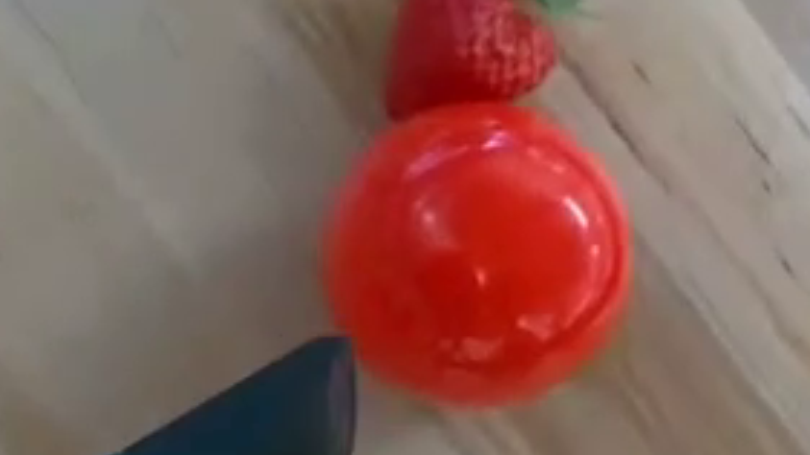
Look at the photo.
**Question:** Is the glossy red tomato located at 477,226 too wide for gripper fingers that max out at 13 centimeters?
**Answer:** Nope

**Question:** For the glossy red tomato located at 477,226 to reach the strawberry located at 477,10, which vertical direction in the image does it need to move?
**Answer:** Up

